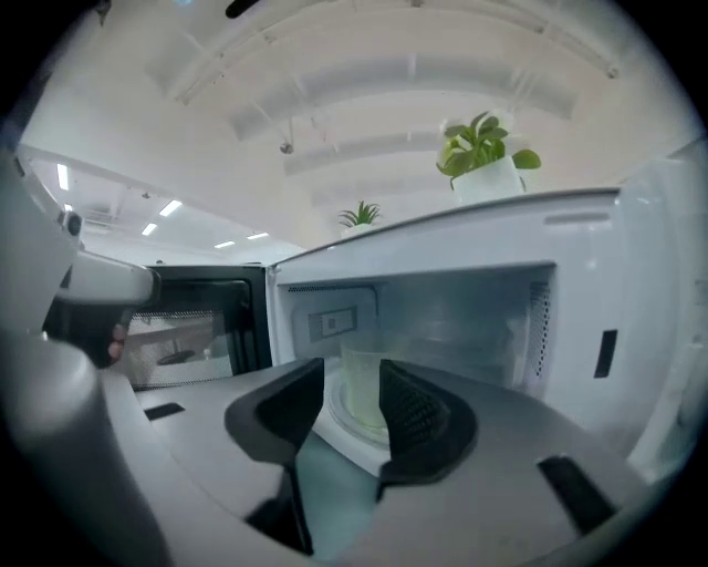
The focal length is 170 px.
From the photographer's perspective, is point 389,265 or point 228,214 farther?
point 228,214

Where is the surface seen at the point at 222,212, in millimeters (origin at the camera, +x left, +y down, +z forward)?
(2363, -1210, 2400)

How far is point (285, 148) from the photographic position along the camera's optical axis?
195.5cm

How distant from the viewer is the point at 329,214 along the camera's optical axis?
5.294 m

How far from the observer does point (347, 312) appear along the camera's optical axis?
37.4 cm

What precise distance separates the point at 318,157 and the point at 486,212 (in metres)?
4.037

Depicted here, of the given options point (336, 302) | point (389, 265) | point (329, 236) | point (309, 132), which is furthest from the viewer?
point (329, 236)

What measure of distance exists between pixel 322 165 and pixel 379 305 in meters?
3.982

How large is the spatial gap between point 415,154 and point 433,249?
161.77 inches

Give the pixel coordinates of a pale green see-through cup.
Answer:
[360,397]

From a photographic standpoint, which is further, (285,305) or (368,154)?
(368,154)

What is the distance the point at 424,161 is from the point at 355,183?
5.790ft

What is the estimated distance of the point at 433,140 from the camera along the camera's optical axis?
8.341ft

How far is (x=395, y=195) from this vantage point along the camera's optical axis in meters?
4.347

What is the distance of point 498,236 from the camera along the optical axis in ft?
0.219

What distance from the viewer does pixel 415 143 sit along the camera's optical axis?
2.690m

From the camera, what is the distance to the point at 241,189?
2.589m

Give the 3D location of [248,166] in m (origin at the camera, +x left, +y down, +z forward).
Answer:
(2.048, -2.167, 2.511)
